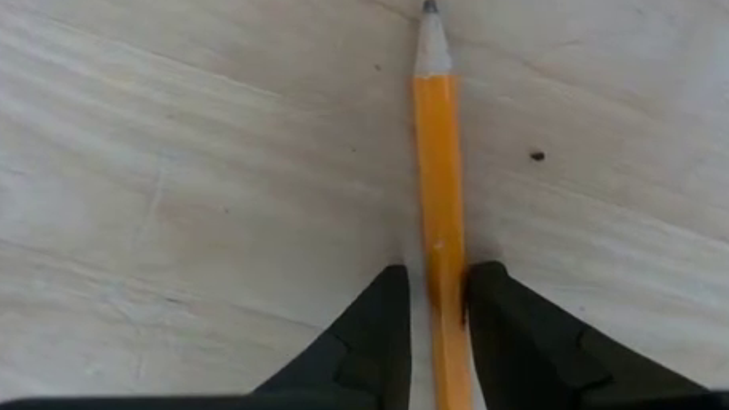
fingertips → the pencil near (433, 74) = 4.6 centimetres.
